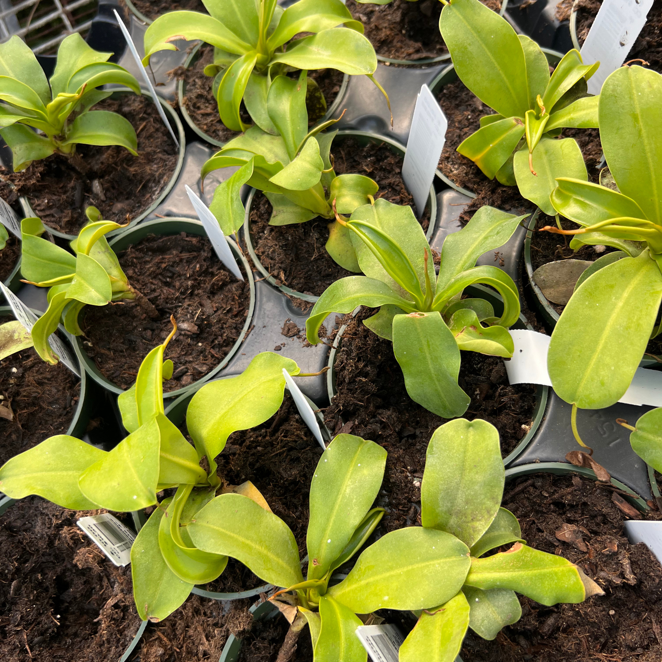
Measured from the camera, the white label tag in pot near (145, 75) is 382 millimeters away.
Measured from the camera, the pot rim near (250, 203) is 410 millimeters away.
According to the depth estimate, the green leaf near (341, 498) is 308 millimeters from the camera.
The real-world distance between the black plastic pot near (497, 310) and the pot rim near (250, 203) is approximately 144 millimeters.
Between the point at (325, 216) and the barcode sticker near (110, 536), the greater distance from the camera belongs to the point at (325, 216).
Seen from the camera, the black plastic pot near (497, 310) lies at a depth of 365 millimeters.
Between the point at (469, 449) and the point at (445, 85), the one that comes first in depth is the point at (469, 449).
